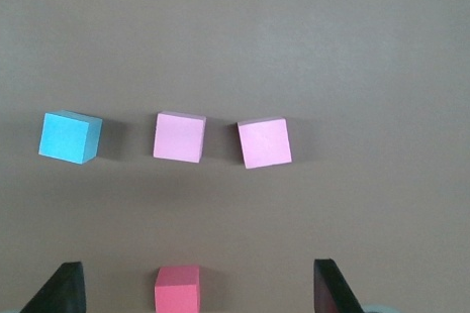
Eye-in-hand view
Which way should someone move the light blue cube at 69,132 so it appears centred left-to-right in the photo, with the camera unchanged?

right

On screen, is the pink block at 177,289 positioned down or up compared with the light blue cube at 69,132?

down

When the light blue cube at 69,132 is moved to the pink block at 177,289, does it go right or left in the photo?

right

Is the pale pink-lilac block at 179,131 sitting left or right of the light blue cube at 69,132 in the photo?

right

Considering only the image's vertical axis, to reach the pink block at 177,289, which way does the pale pink-lilac block at 179,131 need to move?

down

